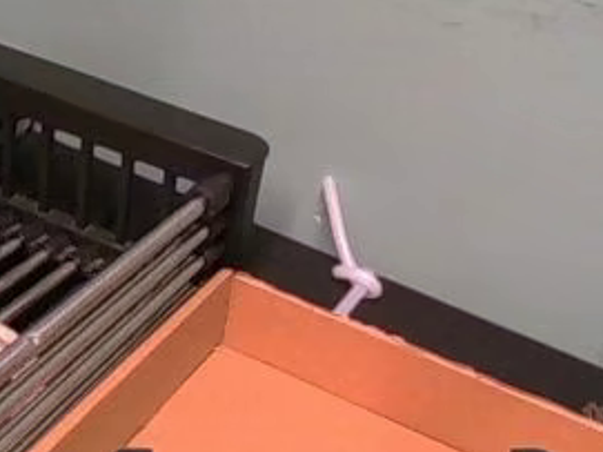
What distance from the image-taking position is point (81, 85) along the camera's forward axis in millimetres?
412

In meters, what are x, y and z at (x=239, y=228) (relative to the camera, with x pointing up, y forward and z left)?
(-0.001, 0.386, 0.027)

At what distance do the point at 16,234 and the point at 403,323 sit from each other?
7.81 inches

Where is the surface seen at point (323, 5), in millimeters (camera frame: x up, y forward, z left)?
(112, 443, -11)

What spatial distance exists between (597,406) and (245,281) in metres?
0.179

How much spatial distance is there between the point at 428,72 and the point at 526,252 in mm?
105

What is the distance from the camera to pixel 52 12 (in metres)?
0.521

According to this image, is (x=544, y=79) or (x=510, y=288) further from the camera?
(x=510, y=288)

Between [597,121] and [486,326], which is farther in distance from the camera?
[486,326]

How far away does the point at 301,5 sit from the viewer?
0.448 metres

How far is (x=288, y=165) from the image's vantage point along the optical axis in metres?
0.490

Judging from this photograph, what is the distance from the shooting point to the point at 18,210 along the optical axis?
17.22 inches

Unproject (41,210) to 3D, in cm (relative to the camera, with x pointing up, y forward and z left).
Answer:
(0.8, 43.6, 13.0)

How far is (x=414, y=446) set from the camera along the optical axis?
369mm

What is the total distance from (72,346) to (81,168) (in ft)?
0.473

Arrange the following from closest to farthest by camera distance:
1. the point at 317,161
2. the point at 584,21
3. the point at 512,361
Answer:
1. the point at 584,21
2. the point at 512,361
3. the point at 317,161

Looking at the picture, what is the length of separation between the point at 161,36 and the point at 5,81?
0.365 feet

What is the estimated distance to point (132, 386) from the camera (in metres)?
0.325

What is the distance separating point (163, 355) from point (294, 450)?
66 mm

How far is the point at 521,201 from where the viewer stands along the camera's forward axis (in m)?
0.439

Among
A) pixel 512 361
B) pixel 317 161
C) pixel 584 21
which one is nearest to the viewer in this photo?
pixel 584 21

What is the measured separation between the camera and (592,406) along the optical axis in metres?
0.388
